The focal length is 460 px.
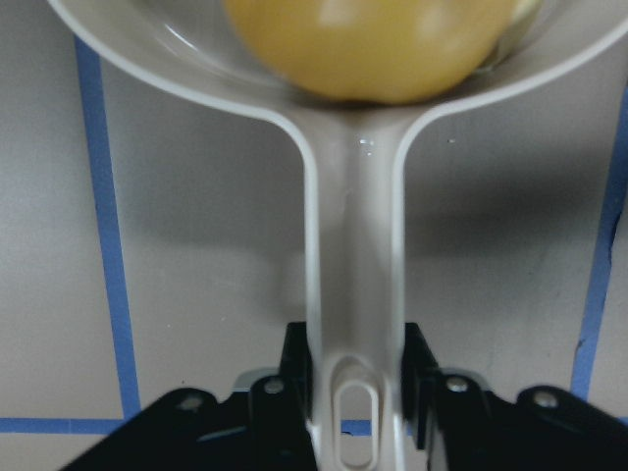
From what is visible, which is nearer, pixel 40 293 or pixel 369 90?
pixel 369 90

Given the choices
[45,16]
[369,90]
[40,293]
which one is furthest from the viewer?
[40,293]

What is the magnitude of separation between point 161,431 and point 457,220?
0.162 m

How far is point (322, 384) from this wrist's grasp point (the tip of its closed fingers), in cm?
1.8

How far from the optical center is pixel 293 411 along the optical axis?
9.9cm

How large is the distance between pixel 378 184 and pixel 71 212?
0.149 metres

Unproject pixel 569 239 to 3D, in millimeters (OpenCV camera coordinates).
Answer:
(118, 3, 218)

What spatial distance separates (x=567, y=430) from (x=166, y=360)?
7.61 inches

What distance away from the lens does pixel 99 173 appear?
0.686 ft

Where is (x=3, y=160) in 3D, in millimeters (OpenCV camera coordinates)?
(-145, -34, 207)

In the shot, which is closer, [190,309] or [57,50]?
[57,50]

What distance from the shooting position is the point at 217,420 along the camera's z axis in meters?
0.103

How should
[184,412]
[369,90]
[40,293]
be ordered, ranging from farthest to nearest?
1. [40,293]
2. [369,90]
3. [184,412]

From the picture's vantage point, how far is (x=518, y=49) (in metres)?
0.171

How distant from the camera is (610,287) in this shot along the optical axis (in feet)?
0.736

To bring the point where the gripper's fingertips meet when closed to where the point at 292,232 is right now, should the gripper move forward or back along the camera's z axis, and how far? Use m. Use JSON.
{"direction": "forward", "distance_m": 0.057}

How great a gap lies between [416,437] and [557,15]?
0.152 metres

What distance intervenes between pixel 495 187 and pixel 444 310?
2.53 inches

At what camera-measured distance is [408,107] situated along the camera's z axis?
154 mm

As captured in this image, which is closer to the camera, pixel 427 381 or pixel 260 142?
pixel 427 381

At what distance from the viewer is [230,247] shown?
218mm

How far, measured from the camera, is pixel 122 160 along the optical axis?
0.681 feet

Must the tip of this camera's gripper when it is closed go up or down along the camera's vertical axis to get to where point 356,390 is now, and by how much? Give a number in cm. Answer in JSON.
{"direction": "down", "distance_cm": 3.7}

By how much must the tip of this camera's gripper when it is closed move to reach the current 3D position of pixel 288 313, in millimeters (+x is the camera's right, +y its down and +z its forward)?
(-28, 1, 68)

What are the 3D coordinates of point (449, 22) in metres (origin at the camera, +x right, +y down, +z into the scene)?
(0.040, -0.066, 0.143)

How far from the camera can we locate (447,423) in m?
0.086
